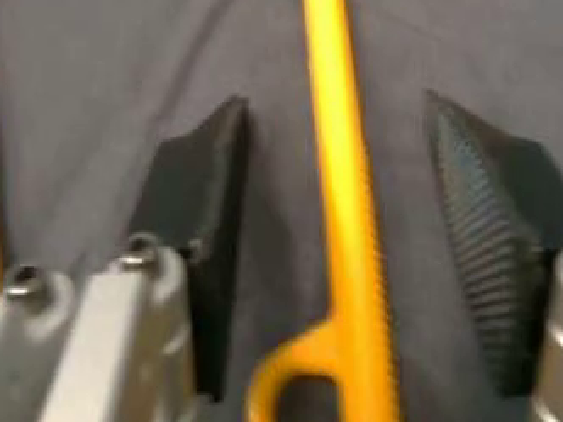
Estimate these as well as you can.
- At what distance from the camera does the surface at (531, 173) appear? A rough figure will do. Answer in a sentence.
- Seen from the camera, the surface at (531, 173) lies at a depth of 10 centimetres.
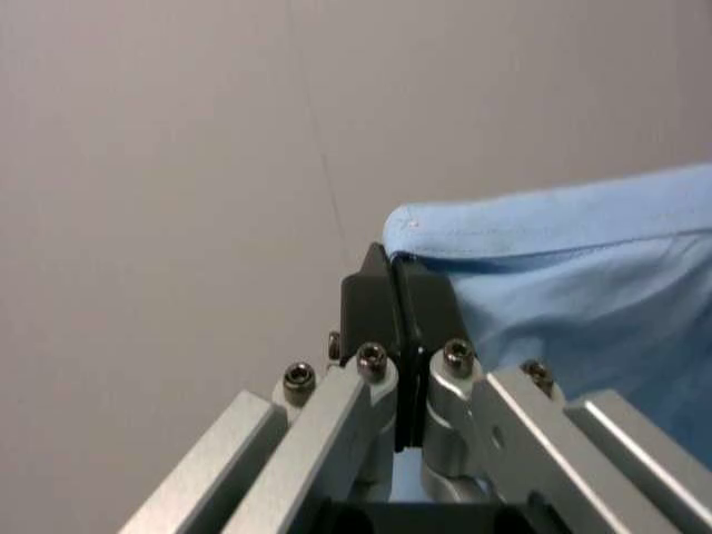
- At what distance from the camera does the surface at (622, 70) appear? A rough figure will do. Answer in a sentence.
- Seen from the camera, the surface at (622, 70) lies at a depth of 52 centimetres.
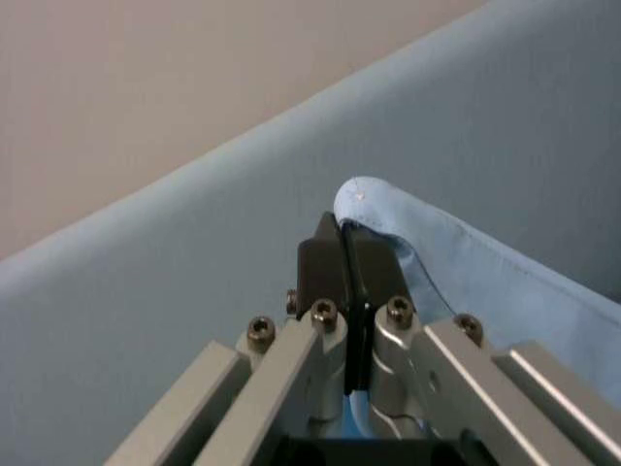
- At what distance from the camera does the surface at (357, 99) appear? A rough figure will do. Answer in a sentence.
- Seen from the camera, the surface at (357, 99) lies at a depth of 46 centimetres.
